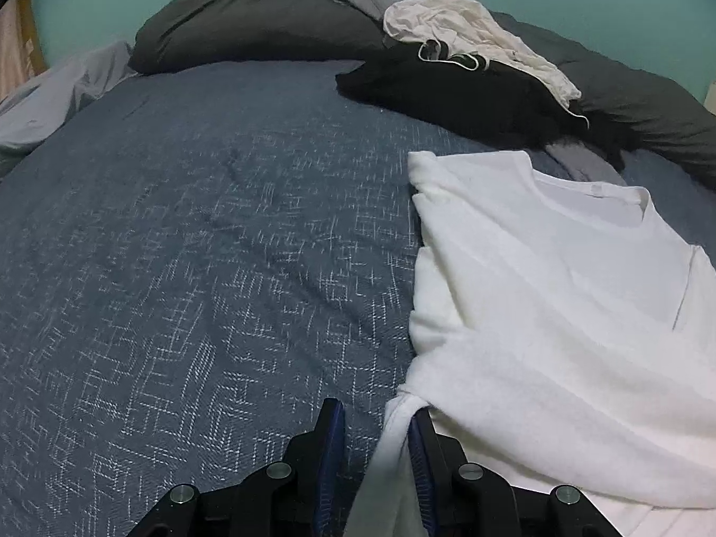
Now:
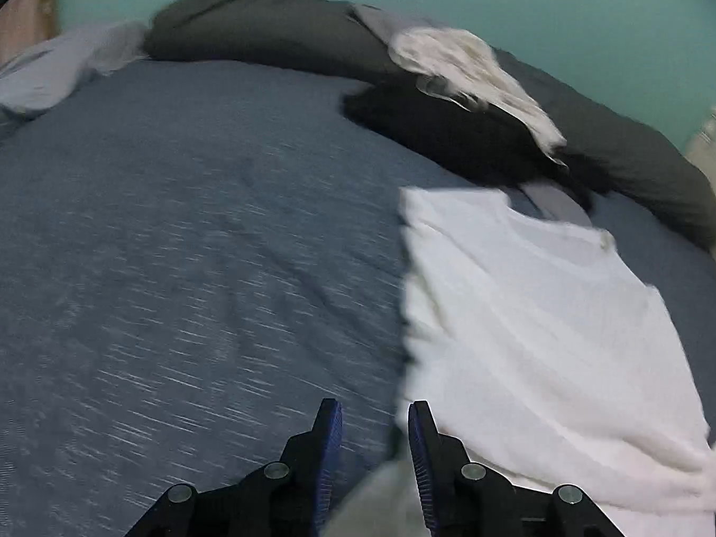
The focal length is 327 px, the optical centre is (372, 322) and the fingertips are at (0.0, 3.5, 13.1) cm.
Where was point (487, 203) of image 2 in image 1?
[508, 166]
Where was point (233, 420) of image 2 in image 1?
[210, 450]
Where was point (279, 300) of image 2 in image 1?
[264, 301]
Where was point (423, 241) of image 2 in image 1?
[438, 207]
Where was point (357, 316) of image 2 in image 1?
[356, 309]
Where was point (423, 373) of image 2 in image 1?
[435, 360]
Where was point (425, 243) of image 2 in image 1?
[440, 209]
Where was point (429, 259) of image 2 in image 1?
[446, 226]
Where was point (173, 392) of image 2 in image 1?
[147, 419]
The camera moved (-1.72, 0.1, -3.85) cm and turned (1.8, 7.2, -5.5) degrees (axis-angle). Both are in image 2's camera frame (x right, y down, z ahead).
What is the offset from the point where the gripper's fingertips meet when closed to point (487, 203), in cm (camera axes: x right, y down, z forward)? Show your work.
Match in image 1: (508, 166)
Lens distortion: too large to triangulate
Estimated depth: about 30.5 cm
Right of the camera: about 11.7 cm
Down from the camera: about -12.1 cm
From the fingertips = (right, down, depth) - fingertips = (11.7, -12.1, 30.5) - (0.0, 3.5, 13.1) = (11.7, -15.6, 17.4) cm
If I closed now, would that point be between the fingertips? no
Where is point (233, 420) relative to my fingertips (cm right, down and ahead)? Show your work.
Match in image 1: (210, 450)
Lens distortion: too large to triangulate
Estimated depth: about 14.1 cm
Right of the camera: about -6.7 cm
Down from the camera: about 4.7 cm
From the fingertips = (right, down, depth) - fingertips = (-6.7, 4.7, 14.1) - (0.0, 3.5, 13.1) = (-6.7, 1.2, 1.0) cm
If I closed now, would that point be between the fingertips? no
